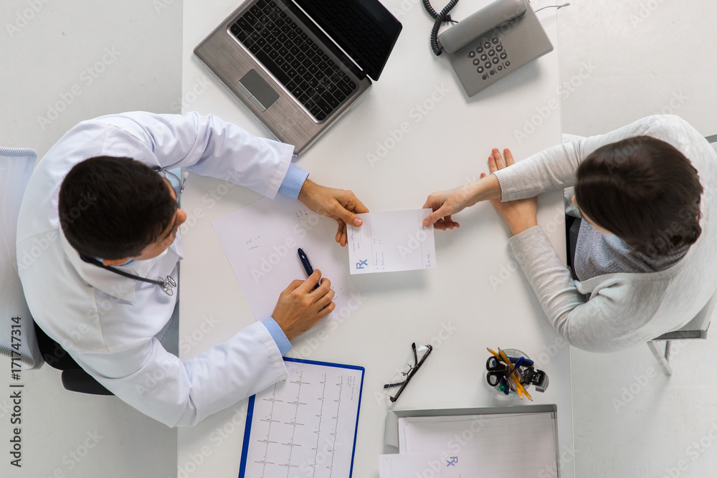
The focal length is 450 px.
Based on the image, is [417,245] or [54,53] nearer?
[417,245]

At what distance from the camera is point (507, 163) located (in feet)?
3.79

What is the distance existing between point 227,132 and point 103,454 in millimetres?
1393

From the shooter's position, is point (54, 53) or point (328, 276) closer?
point (328, 276)

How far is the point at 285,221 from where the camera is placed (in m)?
1.14

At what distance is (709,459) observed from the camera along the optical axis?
68.1 inches

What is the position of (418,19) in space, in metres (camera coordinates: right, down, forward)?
(0.16, -0.57, 1.18)

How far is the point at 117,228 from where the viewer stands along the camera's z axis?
30.2 inches

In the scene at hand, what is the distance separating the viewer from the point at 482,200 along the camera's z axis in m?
1.15

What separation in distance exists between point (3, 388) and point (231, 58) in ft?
5.11

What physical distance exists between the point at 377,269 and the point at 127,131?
632mm

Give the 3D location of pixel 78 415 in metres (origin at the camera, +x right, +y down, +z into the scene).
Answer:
(-1.06, 0.67, 1.72)

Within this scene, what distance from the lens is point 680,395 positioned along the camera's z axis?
175 cm

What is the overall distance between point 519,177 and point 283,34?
0.69 meters

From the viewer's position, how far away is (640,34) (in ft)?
6.13

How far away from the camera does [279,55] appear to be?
3.75 feet

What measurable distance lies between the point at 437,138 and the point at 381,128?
148 millimetres

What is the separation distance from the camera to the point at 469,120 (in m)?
1.17

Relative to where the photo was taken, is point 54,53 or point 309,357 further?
point 54,53

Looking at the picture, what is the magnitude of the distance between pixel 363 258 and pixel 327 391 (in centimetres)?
34

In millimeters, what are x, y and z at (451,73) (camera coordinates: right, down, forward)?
(242, -431, 1176)
